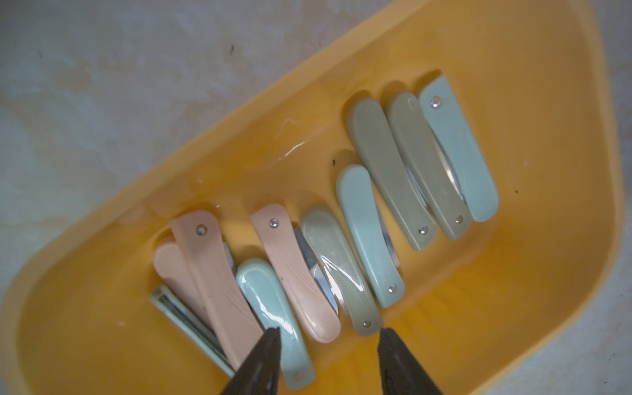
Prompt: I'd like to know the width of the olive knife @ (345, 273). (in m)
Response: Approximately 0.021 m.

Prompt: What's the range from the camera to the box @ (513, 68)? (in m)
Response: Approximately 0.103 m.

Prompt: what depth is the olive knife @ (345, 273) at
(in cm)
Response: Approximately 14.0 cm.

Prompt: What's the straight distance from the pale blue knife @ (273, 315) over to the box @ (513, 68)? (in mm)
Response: Approximately 174 mm.

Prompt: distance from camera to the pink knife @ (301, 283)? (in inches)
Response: Approximately 5.4 in.

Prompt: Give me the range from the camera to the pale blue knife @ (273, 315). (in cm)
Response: Approximately 13.5 cm.

